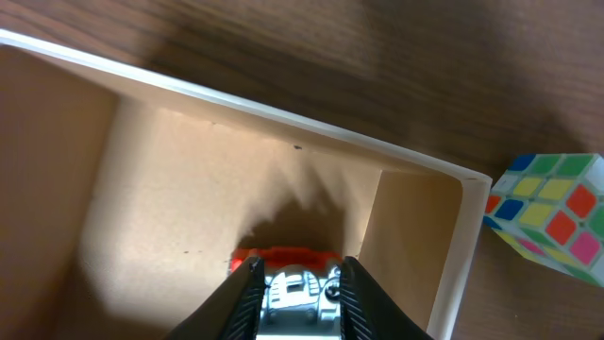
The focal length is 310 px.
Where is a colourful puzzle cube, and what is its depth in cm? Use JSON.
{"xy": [544, 215], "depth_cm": 17.2}
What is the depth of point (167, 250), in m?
0.197
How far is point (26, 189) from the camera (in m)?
0.136
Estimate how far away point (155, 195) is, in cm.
19.5
